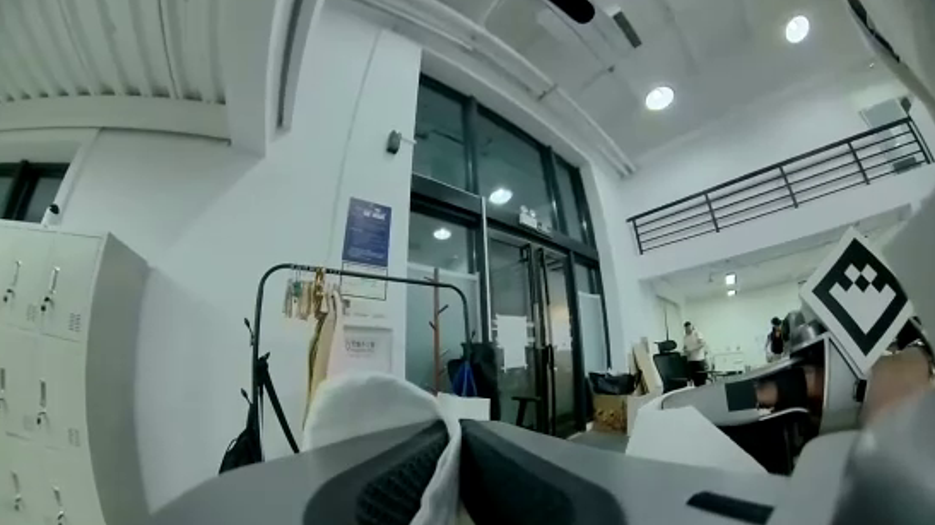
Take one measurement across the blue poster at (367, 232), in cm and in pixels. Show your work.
Actual span ≈ 29.0 cm
Opposite edges: (345, 229), (389, 236)
Span in the image = √((389 - 345)² + (236 - 229)²) = 45 px
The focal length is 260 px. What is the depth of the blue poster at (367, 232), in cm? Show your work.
Distance from the camera = focal length × actual span / span in the image = 260 × 29.0 / 45 = 167.6 cm
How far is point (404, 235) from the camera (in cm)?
177.4
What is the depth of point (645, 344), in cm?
410.2
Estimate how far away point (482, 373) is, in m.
1.346
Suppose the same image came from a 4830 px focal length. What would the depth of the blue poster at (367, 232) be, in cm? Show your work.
Distance from the camera = focal length × actual span / span in the image = 4830 × 29.0 / 45 = 3112.7 cm
